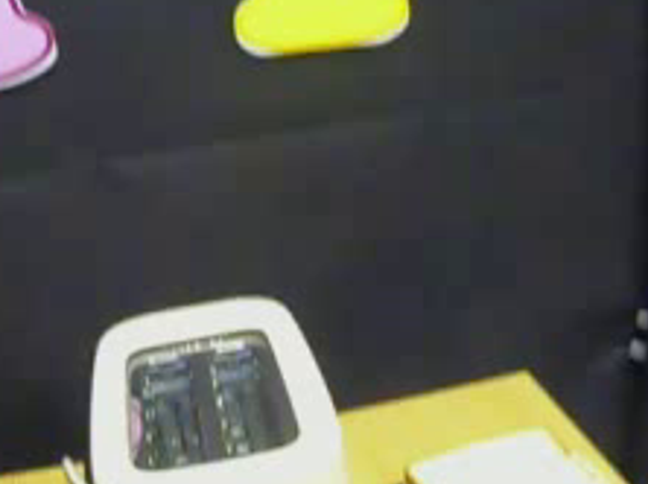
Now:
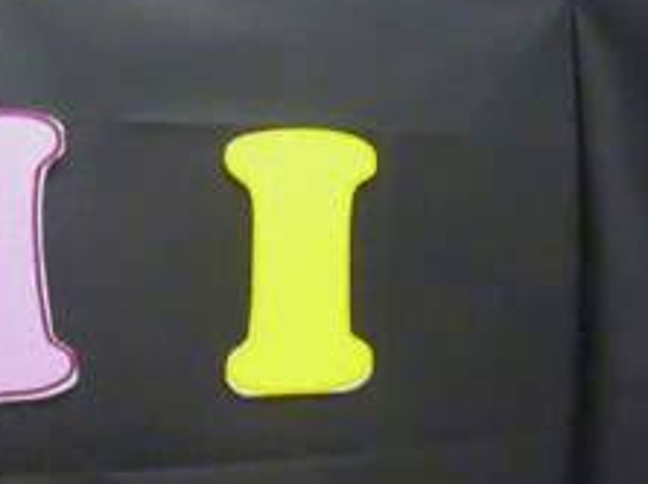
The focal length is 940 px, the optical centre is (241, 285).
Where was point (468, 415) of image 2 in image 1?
[527, 65]
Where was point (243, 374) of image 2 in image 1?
[255, 30]
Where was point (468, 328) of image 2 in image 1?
out of view
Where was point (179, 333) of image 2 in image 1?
out of view
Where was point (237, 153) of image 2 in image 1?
out of view
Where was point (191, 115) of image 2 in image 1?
out of view
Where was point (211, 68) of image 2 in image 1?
out of view
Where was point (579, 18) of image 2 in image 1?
out of view
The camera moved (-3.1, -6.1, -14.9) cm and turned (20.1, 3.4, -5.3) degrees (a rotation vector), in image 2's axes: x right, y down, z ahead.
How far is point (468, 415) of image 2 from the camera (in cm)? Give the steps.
Same point in image 1: (527, 65)
Lens distortion: too large to triangulate
Depth ≈ 111.7 cm
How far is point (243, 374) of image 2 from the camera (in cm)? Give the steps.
Same point in image 1: (255, 30)
Lens distortion: too large to triangulate
Depth ≈ 103.1 cm
